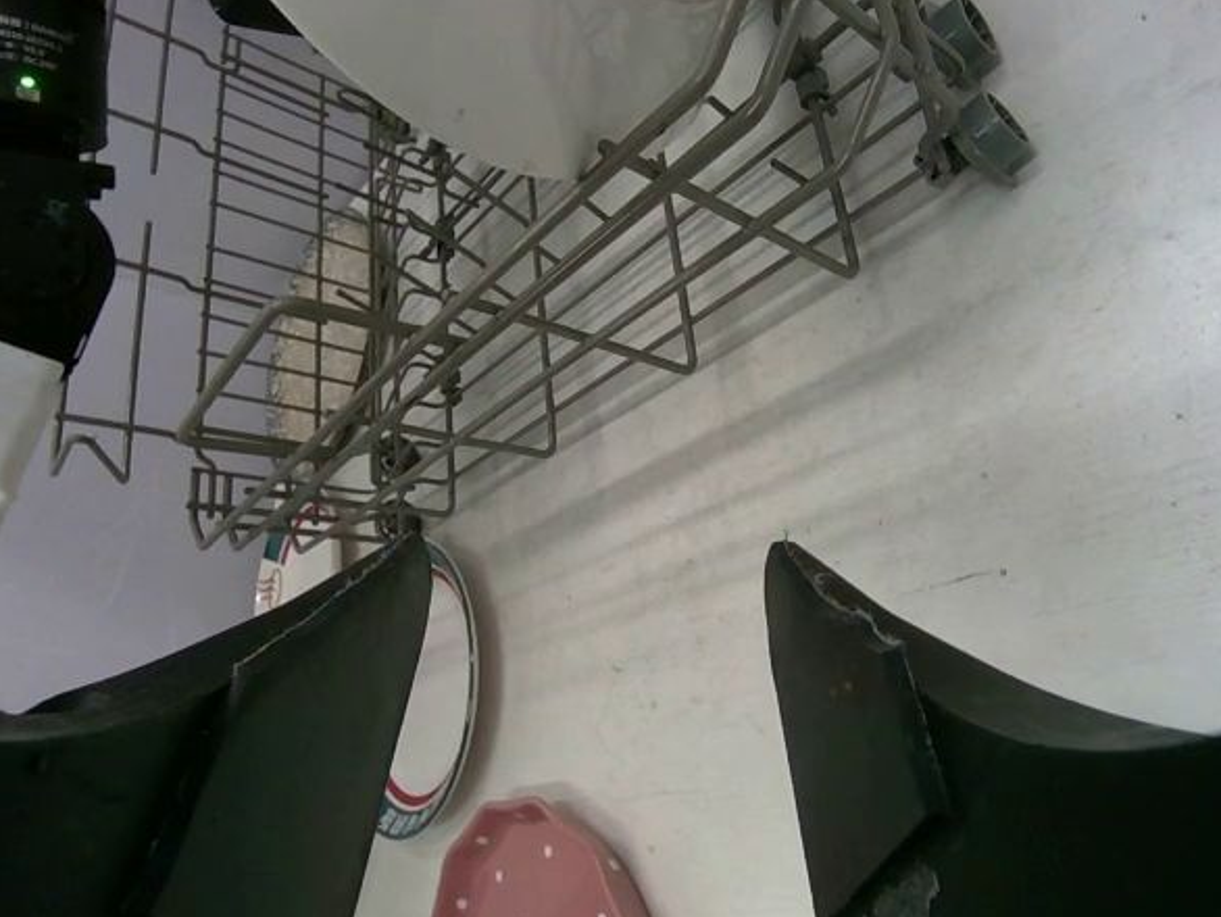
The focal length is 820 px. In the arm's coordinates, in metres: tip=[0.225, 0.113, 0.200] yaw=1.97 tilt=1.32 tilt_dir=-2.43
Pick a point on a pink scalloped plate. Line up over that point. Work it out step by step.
Pink scalloped plate: pixel (534, 886)
Going straight down, the gripper lands at: (1053, 627)
Gap right in the image ≈ -0.279 m
Gap up in the image ≈ -0.119 m
Image right, in the arm's axes = (cos(yaw), sin(yaw)) = (cos(1.97), sin(1.97)) = (-0.389, 0.921)
Image up, in the arm's axes = (-sin(yaw), cos(yaw)) = (-0.921, -0.389)
Move = gap right * image right + gap up * image up = -0.279 * (-0.389, 0.921) + (-0.119) * (-0.921, -0.389) = (0.218, -0.211) m
Target = tip + move = (0.225, 0.113) + (0.218, -0.211) = (0.443, -0.098) m
Length of the move = sqrt(0.218^2 + (-0.211)^2) = 0.303 m
Lined up to begin with (within 0.02 m)? 0.303 >= 0.02, so no
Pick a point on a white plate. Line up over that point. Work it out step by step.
White plate: pixel (526, 61)
Going straight down, the gripper lands at: (1053, 627)
Gap right in the image ≈ -0.023 m
Gap up in the image ≈ 0.125 m
Image right, in the arm's axes = (cos(yaw), sin(yaw)) = (cos(1.97), sin(1.97)) = (-0.389, 0.921)
Image up, in the arm's axes = (-sin(yaw), cos(yaw)) = (-0.921, -0.389)
Move = gap right * image right + gap up * image up = -0.023 * (-0.389, 0.921) + 0.125 * (-0.921, -0.389) = (-0.106, -0.070) m
Target = tip + move = (0.225, 0.113) + (-0.106, -0.070) = (0.119, 0.043) m
Length of the move = sqrt((-0.106)^2 + (-0.070)^2) = 0.127 m
Lined up to begin with (within 0.02 m)? 0.127 >= 0.02, so no
